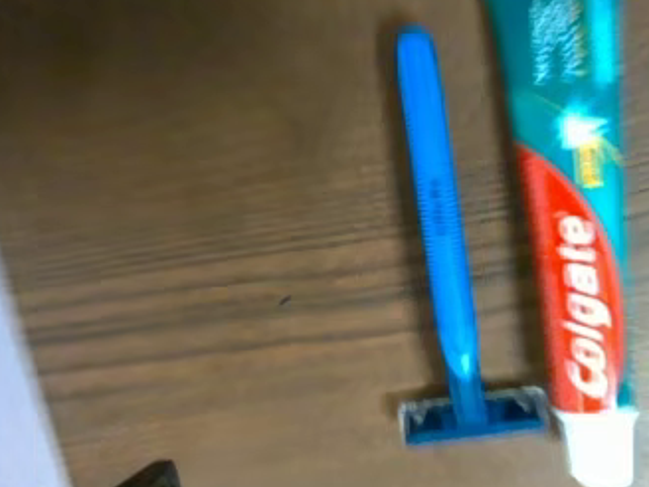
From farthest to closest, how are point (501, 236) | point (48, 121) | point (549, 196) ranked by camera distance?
1. point (48, 121)
2. point (501, 236)
3. point (549, 196)

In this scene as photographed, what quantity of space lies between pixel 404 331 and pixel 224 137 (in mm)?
77

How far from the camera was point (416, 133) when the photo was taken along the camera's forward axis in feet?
0.558

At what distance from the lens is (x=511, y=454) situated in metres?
0.193

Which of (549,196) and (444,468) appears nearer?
(549,196)

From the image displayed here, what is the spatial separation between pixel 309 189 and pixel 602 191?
3.21 inches

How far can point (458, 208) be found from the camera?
17.3cm

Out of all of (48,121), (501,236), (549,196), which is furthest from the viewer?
(48,121)

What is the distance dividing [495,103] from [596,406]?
0.286 feet

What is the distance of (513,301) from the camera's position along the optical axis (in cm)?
18.4

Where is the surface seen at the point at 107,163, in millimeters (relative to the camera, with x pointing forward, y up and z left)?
(200, 23, 63)

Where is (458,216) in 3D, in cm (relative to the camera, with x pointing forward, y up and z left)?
(17.3, 0.7, -3.7)

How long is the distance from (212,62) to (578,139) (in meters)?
0.103

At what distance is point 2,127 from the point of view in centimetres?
20.4

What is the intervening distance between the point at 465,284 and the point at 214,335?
3.16 inches

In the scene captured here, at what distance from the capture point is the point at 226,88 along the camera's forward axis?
0.618 feet

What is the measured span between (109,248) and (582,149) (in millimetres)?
141

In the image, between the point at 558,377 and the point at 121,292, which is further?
the point at 121,292

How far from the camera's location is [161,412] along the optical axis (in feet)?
0.701

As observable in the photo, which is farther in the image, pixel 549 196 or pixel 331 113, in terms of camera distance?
pixel 331 113

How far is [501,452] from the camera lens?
0.635 feet

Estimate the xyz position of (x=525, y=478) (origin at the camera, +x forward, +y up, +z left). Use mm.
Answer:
(194, -74, -63)

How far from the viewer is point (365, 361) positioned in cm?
19.6
